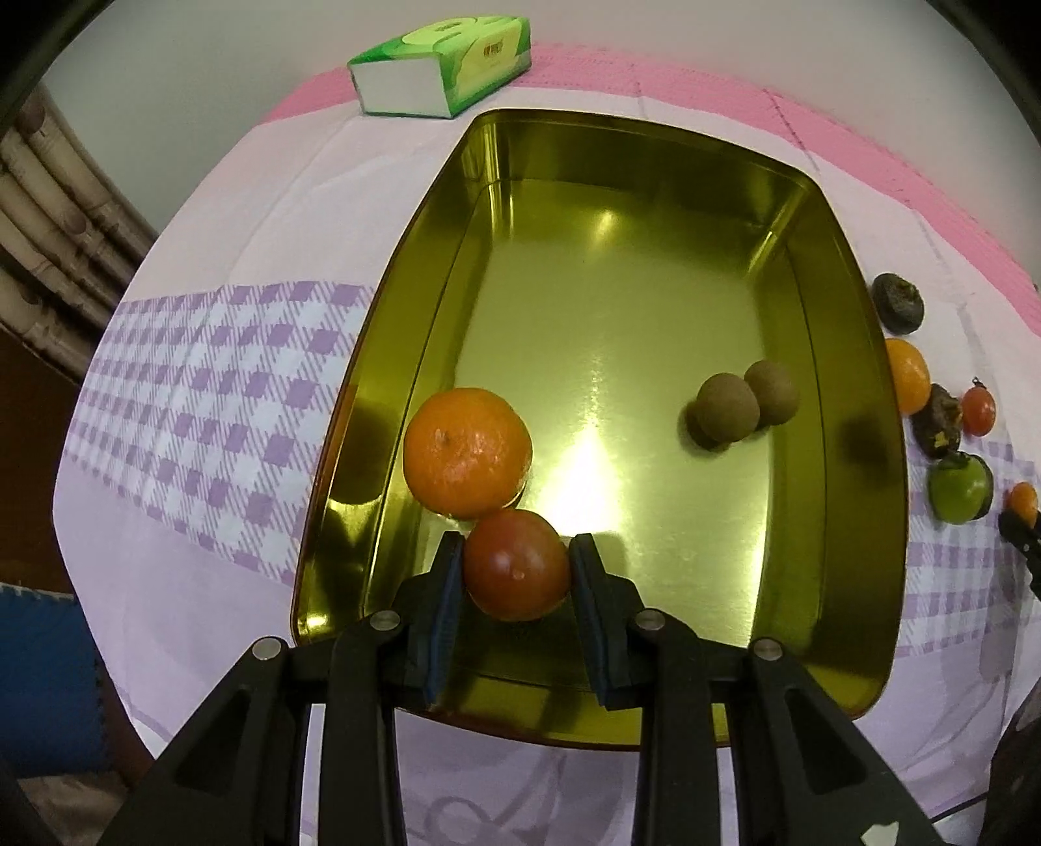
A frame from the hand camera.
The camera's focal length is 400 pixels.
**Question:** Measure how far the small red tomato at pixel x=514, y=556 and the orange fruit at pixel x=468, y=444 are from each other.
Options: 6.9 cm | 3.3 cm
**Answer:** 3.3 cm

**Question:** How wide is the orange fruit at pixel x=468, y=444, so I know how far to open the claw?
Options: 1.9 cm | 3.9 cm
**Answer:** 3.9 cm

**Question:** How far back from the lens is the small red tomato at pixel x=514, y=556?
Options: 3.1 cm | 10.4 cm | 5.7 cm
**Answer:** 10.4 cm

